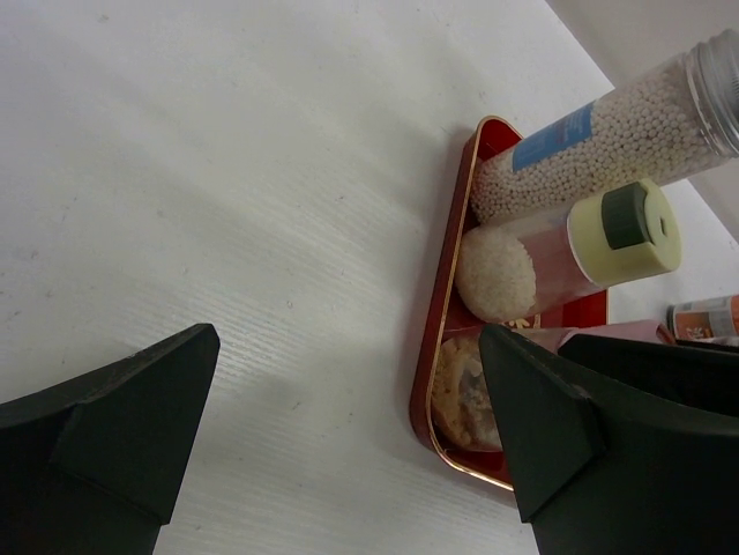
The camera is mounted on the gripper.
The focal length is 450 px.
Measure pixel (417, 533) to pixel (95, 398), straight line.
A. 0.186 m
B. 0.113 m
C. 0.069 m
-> A
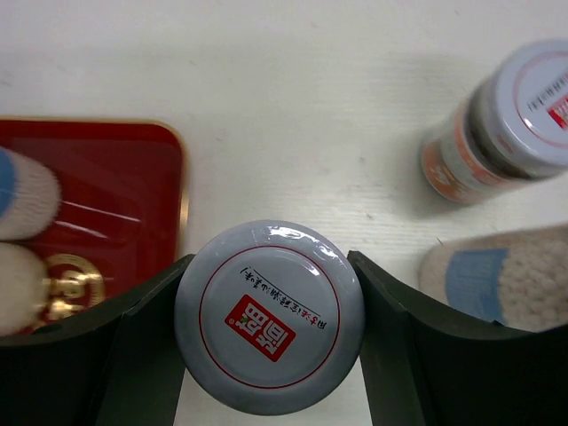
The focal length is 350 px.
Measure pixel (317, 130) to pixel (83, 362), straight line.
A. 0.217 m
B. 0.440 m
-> A
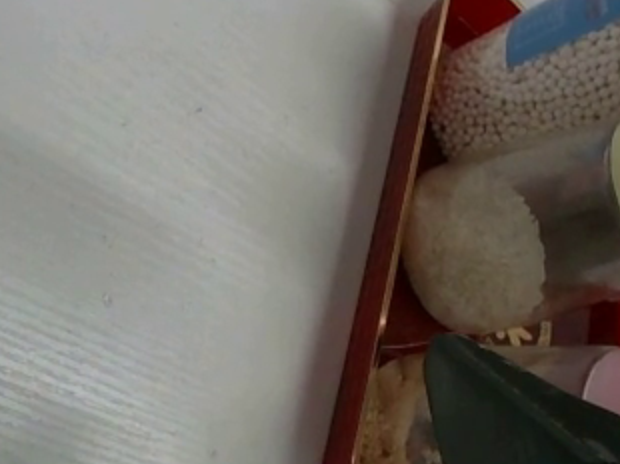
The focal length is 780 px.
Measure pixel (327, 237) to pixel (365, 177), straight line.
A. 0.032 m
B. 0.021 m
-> A
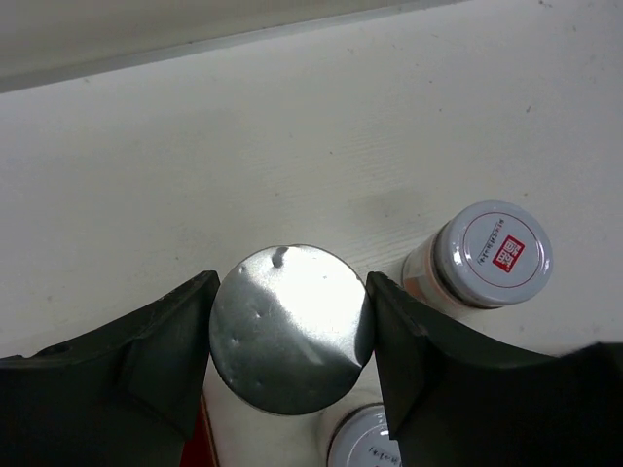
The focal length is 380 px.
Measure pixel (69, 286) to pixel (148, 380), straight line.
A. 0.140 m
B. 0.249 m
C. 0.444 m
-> B
